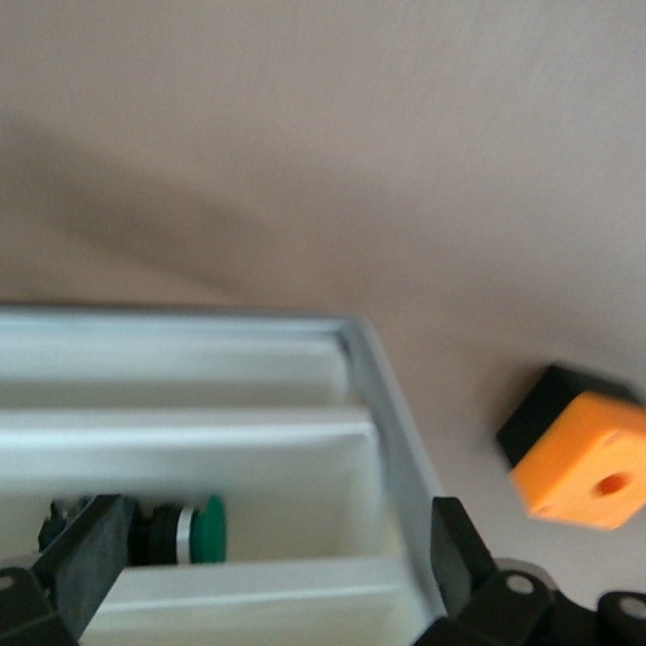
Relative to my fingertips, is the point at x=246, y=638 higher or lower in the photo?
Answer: Lower.
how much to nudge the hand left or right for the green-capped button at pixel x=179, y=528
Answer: Left by 0.047 m.
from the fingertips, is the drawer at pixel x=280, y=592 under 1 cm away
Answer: No.
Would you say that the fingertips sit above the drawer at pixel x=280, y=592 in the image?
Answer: Yes.
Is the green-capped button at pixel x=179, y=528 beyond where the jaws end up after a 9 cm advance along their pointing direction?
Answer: No.
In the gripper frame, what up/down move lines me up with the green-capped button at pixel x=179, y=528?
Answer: Down by 0.029 m.
